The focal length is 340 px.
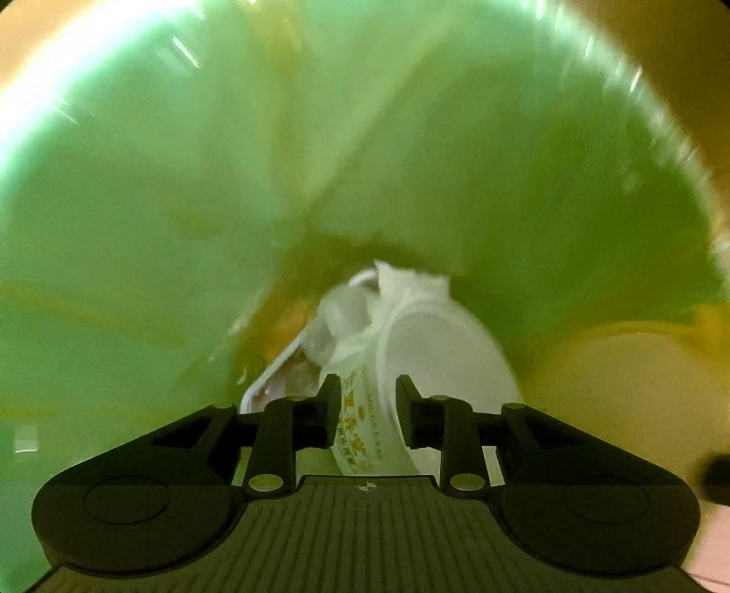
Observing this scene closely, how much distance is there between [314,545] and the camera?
4.5 cm

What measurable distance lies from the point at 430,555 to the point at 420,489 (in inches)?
0.66

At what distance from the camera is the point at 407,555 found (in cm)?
4.3

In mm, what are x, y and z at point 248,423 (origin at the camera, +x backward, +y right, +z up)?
(-86, -32, -34)

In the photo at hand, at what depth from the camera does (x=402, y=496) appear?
0.056 m

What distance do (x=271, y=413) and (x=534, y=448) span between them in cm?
6.8

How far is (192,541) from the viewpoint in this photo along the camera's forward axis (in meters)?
0.041

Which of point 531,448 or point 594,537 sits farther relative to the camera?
point 531,448

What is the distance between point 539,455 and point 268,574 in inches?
2.34

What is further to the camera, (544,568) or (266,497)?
(266,497)

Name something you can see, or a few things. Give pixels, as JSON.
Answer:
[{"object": "green bin bag", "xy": [183, 228]}, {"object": "white paper cup", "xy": [438, 365]}]

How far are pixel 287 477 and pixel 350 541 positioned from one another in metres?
0.022

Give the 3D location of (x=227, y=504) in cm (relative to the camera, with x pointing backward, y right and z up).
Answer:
(-5.1, -2.5, -3.7)

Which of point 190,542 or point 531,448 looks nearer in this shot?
point 190,542

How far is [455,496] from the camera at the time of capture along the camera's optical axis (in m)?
0.057

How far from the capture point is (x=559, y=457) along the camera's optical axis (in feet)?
0.199

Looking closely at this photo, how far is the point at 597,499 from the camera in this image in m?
0.046

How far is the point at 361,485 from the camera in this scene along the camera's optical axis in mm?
61
